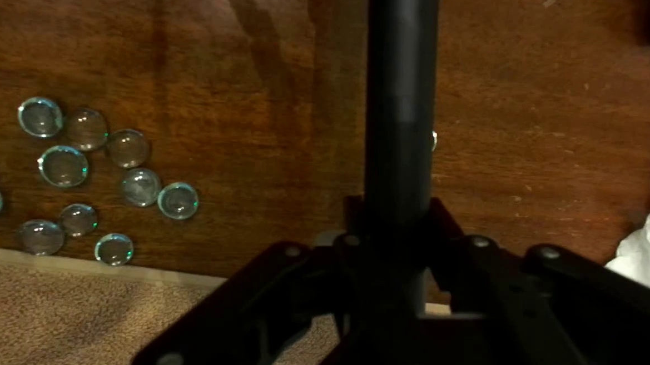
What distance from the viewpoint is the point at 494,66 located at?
0.808 ft

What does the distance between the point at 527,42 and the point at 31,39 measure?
26.2 centimetres

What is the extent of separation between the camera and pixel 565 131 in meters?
0.277

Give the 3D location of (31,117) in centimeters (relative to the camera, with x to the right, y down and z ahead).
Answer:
(-13.6, -3.0, 18.6)

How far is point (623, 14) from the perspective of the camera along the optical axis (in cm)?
25.9

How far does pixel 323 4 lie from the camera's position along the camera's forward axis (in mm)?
208

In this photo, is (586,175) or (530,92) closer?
(530,92)

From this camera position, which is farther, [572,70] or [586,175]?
[586,175]

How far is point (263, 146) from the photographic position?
0.224m

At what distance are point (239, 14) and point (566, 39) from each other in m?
0.198

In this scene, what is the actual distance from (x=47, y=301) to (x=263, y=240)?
0.387 feet

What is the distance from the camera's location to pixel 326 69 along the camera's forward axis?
0.219 m

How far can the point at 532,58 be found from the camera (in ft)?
0.826

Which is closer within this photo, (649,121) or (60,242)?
(60,242)

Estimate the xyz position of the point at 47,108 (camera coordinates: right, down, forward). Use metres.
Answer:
(-0.129, -0.035, 0.187)

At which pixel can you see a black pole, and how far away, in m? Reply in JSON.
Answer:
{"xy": [402, 91], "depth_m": 0.140}

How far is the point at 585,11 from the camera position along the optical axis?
0.822 ft

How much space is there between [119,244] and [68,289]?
37 millimetres
